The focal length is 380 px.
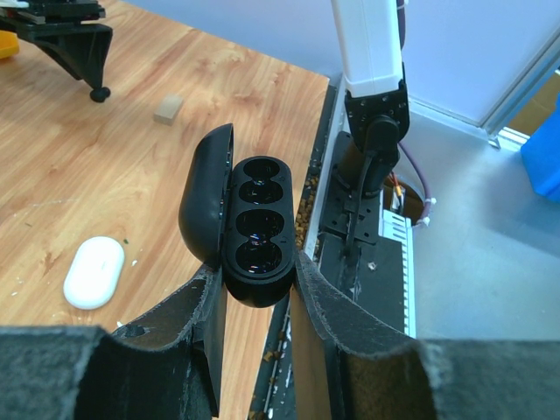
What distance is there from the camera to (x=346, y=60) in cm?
37.1

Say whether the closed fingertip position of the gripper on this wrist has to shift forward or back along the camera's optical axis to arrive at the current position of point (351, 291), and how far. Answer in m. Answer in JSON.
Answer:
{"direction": "forward", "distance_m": 0.244}

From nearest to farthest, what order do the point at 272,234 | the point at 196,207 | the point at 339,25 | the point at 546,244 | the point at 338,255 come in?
the point at 196,207 < the point at 272,234 < the point at 339,25 < the point at 338,255 < the point at 546,244

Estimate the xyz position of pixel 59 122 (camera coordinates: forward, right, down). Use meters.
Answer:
(0.427, -0.256, -0.101)

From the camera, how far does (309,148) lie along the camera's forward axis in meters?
0.534

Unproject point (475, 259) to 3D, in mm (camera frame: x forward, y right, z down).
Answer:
(486, 246, 63)

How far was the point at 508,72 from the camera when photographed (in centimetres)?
65.9

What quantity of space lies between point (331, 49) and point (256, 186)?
0.634 meters

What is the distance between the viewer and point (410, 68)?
698 mm

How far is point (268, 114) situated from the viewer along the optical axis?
1.830 feet

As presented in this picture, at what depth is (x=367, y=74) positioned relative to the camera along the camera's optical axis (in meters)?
0.374

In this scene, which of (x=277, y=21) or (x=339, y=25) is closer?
(x=339, y=25)

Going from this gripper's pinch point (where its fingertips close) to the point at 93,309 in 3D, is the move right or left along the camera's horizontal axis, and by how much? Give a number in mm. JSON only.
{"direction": "left", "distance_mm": 147}

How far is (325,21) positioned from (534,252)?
1.614ft

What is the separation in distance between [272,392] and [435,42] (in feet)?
2.039

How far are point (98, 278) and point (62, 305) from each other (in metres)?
0.038

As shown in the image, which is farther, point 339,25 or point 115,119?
point 115,119

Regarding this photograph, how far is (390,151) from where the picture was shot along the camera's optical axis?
0.423 metres

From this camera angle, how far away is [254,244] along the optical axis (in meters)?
0.122

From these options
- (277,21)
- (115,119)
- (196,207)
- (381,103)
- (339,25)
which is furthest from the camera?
(277,21)

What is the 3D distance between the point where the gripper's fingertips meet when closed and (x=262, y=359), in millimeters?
207

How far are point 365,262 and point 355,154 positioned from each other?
0.422 ft

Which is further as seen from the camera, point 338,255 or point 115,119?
point 115,119

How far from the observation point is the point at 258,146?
19.87 inches

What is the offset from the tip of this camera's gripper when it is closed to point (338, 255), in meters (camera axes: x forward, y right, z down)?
(0.274, 0.072, 0.031)

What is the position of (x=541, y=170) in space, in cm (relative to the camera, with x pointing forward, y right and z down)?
(63.4, 42.8, -6.5)

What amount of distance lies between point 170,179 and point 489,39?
0.570 metres
